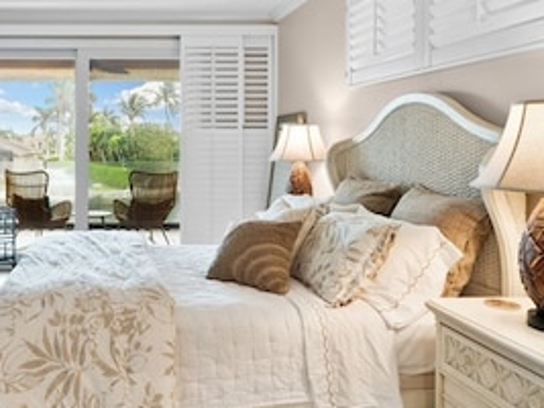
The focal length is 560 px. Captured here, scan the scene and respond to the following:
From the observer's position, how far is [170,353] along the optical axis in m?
2.17

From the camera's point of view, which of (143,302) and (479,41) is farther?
(479,41)

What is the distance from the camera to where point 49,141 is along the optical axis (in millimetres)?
5208

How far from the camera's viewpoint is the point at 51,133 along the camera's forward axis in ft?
17.1

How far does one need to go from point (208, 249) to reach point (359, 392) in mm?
1331

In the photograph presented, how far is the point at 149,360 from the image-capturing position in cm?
214

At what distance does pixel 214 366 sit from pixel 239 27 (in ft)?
13.0

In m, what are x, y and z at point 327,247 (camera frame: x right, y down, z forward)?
(0.21, 0.19, 2.68)

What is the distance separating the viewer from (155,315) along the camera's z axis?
2.18 m

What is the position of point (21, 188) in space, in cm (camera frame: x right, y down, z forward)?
(-245, -13, 510)

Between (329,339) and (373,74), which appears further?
(373,74)

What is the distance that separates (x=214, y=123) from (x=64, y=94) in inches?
60.3

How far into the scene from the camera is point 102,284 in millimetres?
2279

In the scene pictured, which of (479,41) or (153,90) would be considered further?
(153,90)

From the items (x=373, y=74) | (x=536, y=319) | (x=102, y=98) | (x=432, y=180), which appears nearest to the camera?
(x=536, y=319)

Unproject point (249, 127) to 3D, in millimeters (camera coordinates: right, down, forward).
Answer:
(-249, -760, 5602)

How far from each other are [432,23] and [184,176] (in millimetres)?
2940

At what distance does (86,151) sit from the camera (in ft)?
17.2

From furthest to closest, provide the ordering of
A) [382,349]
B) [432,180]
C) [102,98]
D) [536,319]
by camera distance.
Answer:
[102,98], [432,180], [382,349], [536,319]

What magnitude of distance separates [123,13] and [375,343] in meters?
3.85

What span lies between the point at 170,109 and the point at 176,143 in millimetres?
358

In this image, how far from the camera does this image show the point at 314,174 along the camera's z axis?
15.5ft

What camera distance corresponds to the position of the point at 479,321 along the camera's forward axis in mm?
2089
